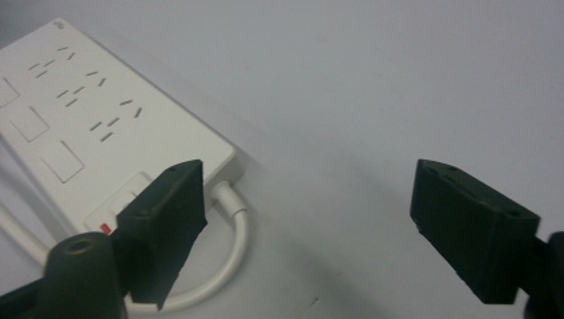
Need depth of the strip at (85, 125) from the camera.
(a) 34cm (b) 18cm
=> (b) 18cm
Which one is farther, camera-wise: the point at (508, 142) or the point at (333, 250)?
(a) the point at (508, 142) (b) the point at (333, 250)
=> (a) the point at (508, 142)
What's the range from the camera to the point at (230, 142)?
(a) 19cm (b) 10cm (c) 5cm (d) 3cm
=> (a) 19cm
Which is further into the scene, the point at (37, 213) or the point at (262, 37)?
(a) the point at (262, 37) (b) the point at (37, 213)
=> (a) the point at (262, 37)
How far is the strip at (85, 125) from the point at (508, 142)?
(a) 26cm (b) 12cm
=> (a) 26cm
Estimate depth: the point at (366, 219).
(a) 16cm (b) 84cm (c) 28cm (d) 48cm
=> (a) 16cm
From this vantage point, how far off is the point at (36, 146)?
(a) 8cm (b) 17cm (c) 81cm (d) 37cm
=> (b) 17cm
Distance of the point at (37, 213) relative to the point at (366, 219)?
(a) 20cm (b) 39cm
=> (a) 20cm
